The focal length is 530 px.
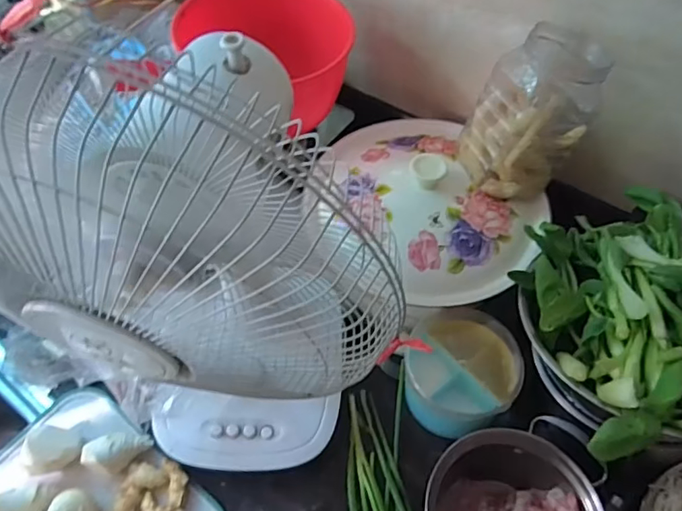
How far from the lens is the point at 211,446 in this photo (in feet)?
1.85

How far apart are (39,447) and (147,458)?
0.12 metres

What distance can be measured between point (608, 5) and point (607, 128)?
0.14 meters

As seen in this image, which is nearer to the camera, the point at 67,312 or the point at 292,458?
the point at 67,312

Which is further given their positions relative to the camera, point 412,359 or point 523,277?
point 412,359

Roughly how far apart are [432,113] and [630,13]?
270 millimetres

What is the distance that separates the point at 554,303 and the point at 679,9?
29.0 cm

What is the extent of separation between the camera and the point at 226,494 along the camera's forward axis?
0.57 metres

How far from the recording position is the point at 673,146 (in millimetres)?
567

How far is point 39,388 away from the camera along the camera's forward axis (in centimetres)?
66.2

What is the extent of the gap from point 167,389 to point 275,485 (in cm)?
16.0

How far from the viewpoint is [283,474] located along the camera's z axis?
0.58 metres

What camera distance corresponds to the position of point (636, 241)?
50.0cm

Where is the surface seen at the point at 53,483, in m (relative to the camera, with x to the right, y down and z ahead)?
(-0.316, 0.251, 0.581)

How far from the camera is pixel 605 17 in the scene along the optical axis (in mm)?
520

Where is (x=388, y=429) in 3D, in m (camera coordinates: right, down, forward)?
(0.055, 0.200, 0.607)

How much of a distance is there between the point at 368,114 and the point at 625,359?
21.06 inches

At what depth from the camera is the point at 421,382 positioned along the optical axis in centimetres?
57.2

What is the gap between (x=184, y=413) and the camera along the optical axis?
0.57 metres

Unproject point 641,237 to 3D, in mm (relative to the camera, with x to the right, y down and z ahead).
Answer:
(285, -17, 502)

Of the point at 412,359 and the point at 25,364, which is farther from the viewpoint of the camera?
the point at 25,364

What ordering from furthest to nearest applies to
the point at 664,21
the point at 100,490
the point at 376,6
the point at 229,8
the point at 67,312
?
1. the point at 376,6
2. the point at 229,8
3. the point at 100,490
4. the point at 664,21
5. the point at 67,312

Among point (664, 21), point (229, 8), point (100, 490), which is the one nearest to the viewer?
point (664, 21)
